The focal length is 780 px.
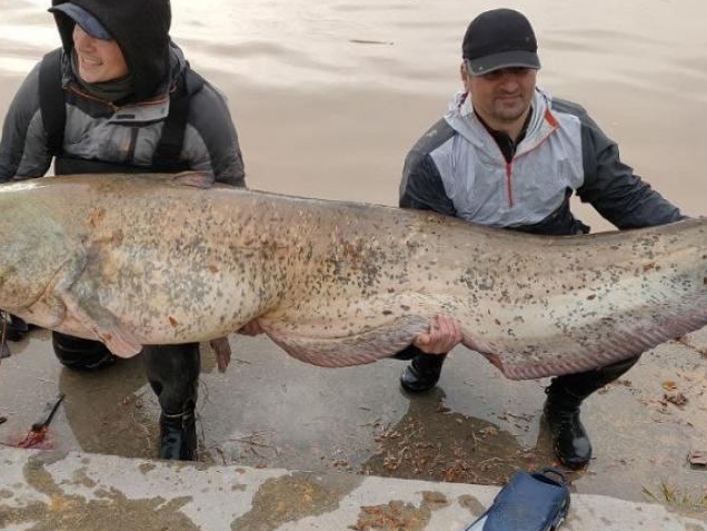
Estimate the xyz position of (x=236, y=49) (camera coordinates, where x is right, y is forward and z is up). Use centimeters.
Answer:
(-130, 876, 239)

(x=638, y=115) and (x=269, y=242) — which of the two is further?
(x=638, y=115)

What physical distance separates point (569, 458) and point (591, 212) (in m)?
3.45

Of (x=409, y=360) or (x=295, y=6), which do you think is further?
(x=295, y=6)

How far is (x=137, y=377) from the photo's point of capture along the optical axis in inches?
150

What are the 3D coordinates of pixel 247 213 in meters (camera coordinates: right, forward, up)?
(-0.40, 2.98, 0.20)

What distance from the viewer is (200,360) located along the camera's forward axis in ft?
12.9

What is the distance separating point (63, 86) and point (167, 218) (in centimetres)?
72

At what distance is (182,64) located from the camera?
3.25 metres

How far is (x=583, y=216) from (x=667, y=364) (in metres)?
2.60

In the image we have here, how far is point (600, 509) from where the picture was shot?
2669mm

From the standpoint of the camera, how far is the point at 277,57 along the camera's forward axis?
8.70m

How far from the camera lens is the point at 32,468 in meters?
2.71

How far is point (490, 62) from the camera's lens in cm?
312

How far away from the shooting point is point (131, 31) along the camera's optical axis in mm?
2855

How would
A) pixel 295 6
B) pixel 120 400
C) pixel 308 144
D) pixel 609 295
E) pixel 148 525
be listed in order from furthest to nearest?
pixel 295 6 > pixel 308 144 > pixel 120 400 > pixel 609 295 > pixel 148 525

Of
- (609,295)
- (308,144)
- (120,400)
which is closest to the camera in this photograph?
(609,295)

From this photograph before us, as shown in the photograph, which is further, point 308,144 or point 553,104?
point 308,144

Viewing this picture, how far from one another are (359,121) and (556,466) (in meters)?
4.86

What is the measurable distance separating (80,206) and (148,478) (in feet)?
3.25

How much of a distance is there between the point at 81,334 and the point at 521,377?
169 cm

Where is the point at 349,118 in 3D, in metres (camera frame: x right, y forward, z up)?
(-0.04, 7.69, 1.43)

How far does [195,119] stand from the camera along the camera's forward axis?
3.24 meters
